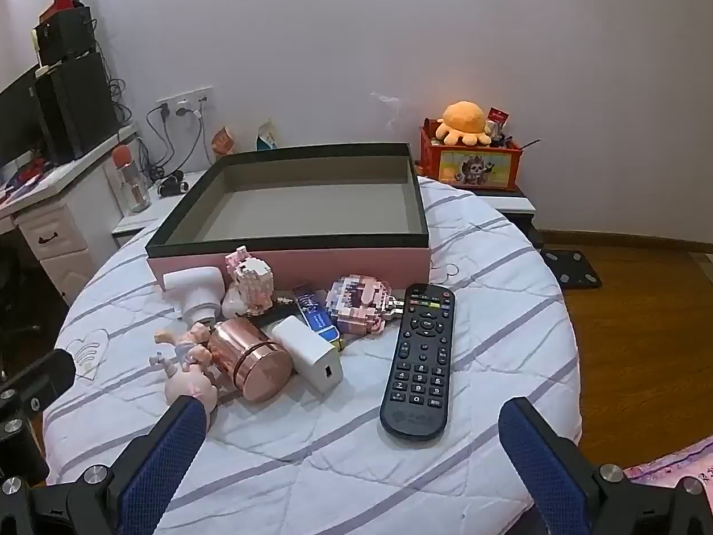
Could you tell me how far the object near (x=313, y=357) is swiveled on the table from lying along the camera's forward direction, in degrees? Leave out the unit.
45
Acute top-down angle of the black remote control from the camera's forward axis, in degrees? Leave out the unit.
16
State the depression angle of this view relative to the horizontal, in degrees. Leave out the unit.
39
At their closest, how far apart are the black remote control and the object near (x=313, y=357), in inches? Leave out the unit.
1.4
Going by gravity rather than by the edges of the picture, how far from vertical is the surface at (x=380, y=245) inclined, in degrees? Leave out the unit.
11
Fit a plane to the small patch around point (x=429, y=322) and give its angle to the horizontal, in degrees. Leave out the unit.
3
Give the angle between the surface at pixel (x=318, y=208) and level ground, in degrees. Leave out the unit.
1
